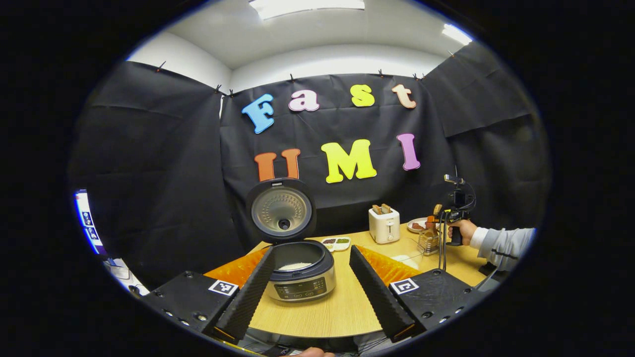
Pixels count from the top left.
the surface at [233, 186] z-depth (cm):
97
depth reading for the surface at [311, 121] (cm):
102
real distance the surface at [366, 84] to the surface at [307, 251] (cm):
133
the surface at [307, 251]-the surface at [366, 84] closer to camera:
surface at [307, 251]
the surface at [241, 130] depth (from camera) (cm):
102
